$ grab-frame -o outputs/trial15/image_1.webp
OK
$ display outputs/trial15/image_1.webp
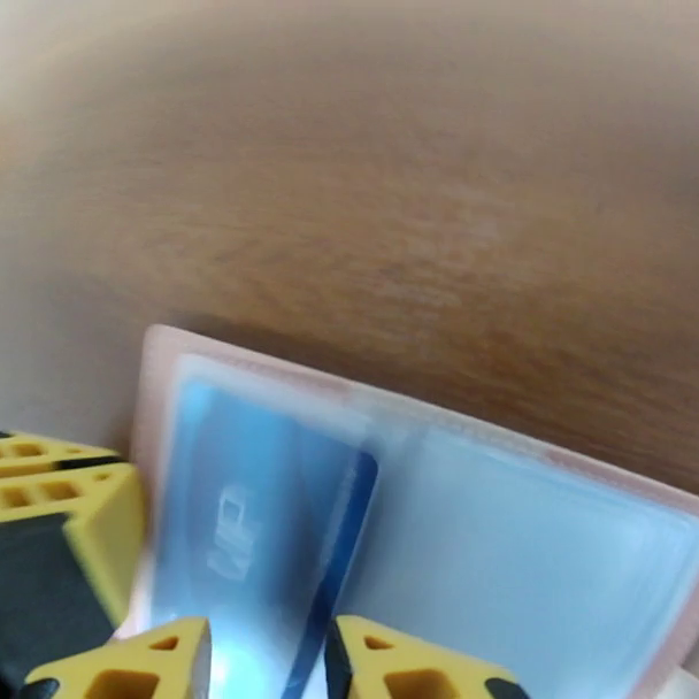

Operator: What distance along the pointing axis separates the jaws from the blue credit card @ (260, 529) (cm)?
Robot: 3.0 cm
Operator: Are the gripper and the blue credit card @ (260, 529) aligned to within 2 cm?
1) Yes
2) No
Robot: 1)
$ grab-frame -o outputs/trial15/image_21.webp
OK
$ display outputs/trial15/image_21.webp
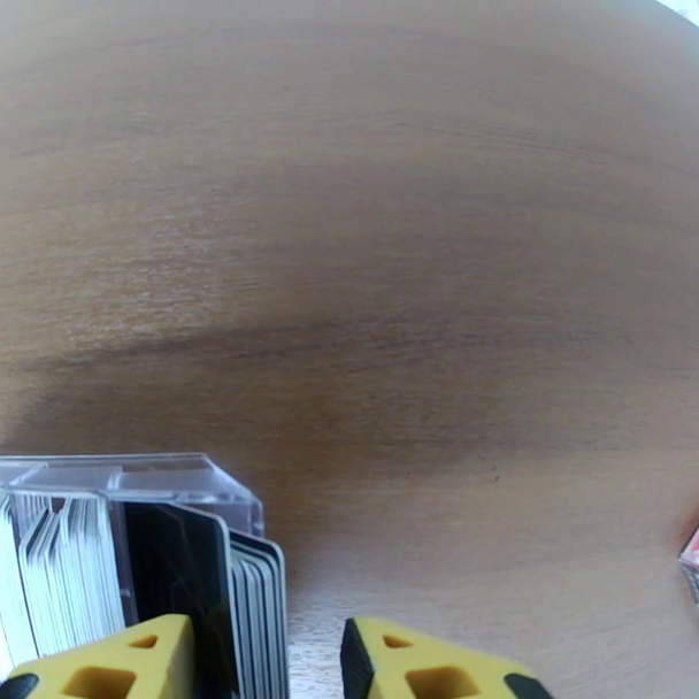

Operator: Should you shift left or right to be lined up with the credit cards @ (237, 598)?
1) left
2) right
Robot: 1)
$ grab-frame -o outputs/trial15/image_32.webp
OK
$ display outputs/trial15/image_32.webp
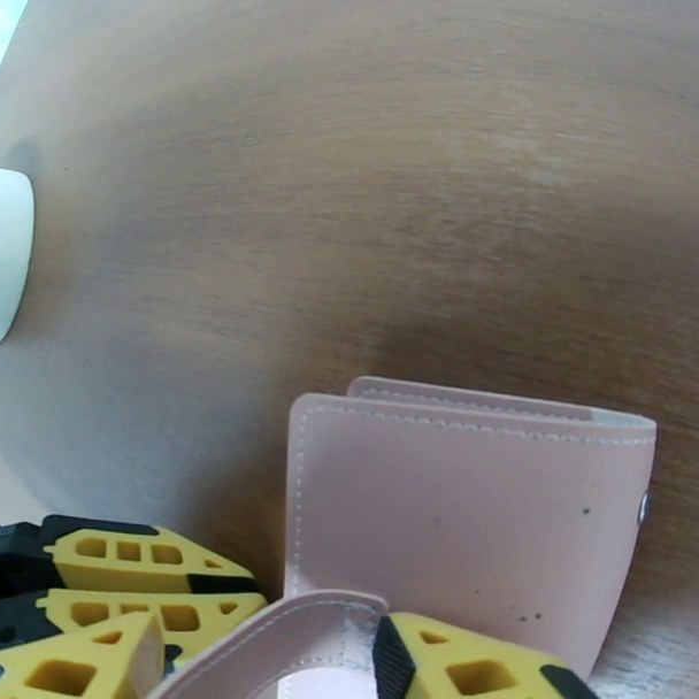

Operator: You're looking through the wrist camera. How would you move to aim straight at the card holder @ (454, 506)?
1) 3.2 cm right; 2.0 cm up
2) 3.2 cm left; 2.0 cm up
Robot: 1)
